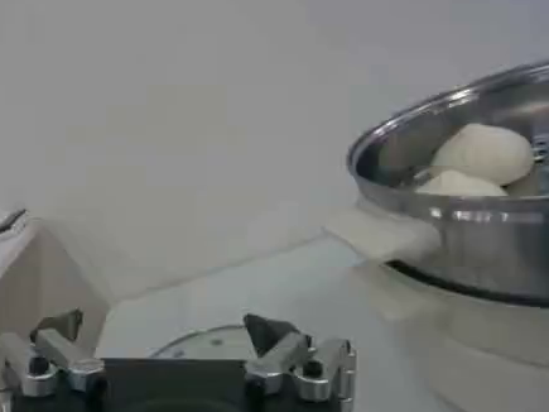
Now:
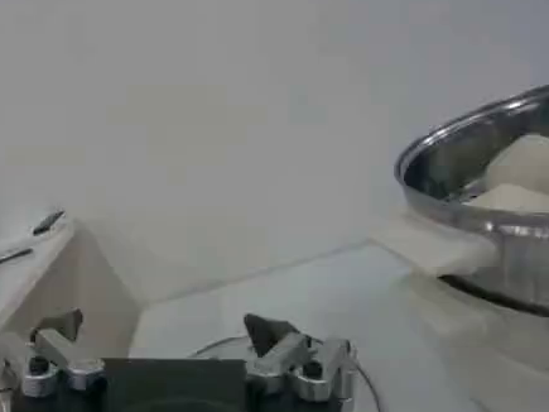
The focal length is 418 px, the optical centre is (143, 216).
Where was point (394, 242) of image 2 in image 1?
[345, 230]
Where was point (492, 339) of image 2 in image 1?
[439, 323]
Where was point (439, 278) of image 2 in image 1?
[387, 264]
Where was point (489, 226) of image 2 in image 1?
[433, 212]
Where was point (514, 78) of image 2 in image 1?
[460, 72]
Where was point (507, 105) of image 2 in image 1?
[454, 95]
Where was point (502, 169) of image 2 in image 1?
[447, 157]
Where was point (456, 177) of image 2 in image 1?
[405, 166]
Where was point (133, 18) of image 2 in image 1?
[91, 10]
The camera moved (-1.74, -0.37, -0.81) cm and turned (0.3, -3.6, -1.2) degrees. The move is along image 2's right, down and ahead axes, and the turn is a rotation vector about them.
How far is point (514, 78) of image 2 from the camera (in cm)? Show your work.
Same point in image 1: (460, 72)
Lens distortion: small
Without the rotation = (460, 72) rotated by (-0.3, 3.6, 1.2) degrees = (506, 74)
Parallax in x = 506 − 514 = -8 px, too small to triangulate
Estimated depth ≈ 56.9 cm
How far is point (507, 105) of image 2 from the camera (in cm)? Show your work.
Same point in image 1: (454, 95)
Lens distortion: small
Without the rotation = (454, 95) rotated by (-0.3, 3.6, 1.2) degrees = (499, 98)
Parallax in x = 499 − 507 = -8 px, too small to triangulate
Estimated depth ≈ 41.5 cm
